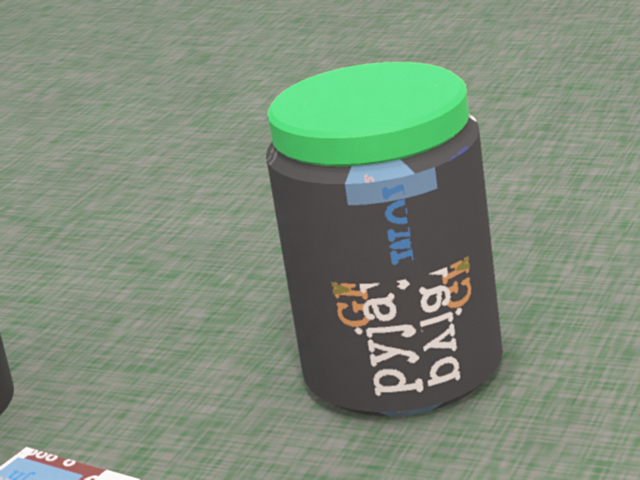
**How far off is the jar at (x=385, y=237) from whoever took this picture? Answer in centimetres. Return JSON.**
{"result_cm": 62.4}

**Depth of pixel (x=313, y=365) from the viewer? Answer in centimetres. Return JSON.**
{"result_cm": 67.1}

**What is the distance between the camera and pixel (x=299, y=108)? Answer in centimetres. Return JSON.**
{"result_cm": 64.3}

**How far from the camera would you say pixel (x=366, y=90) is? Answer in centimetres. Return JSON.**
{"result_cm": 65.1}

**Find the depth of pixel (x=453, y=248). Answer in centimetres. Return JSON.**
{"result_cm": 63.7}

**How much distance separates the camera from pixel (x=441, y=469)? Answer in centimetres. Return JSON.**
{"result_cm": 62.5}

